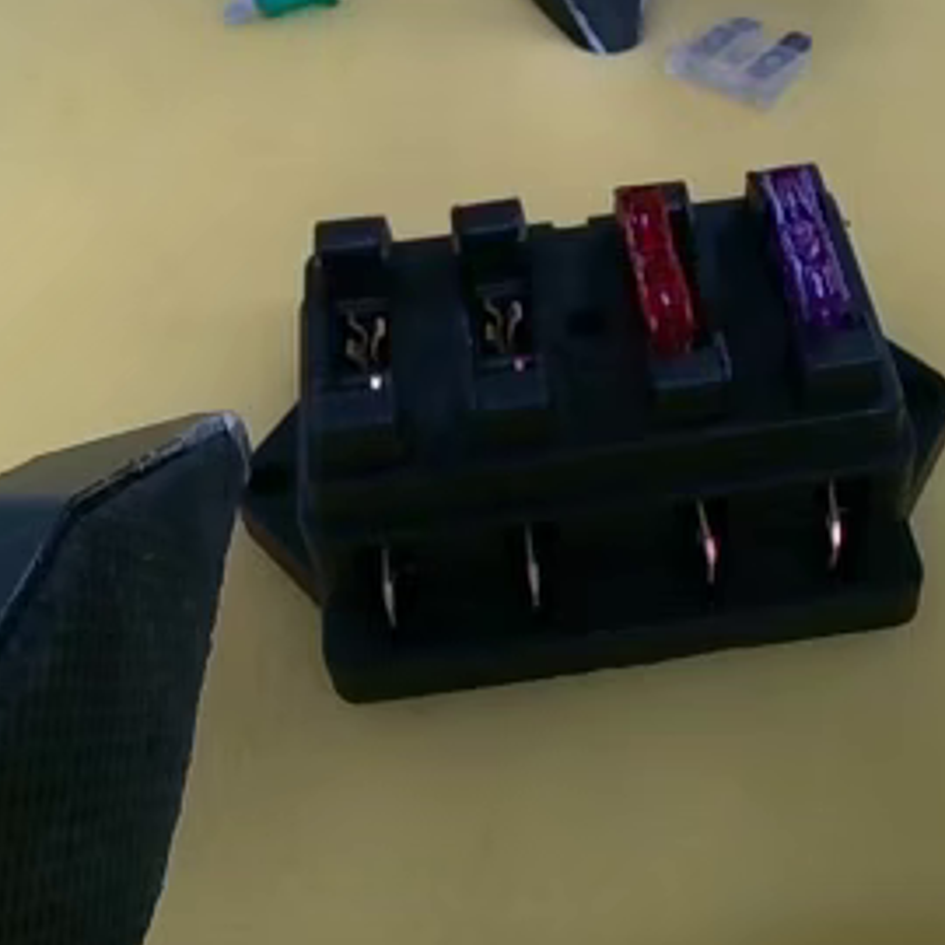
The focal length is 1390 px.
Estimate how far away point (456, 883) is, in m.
0.136
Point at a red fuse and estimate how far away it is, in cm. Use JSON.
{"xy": [645, 229], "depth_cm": 14.5}
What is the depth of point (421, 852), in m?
0.138
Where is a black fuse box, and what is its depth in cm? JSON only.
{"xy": [624, 439], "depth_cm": 13.6}
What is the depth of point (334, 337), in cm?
14.4
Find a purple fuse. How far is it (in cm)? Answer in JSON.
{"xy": [810, 264], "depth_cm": 14.2}
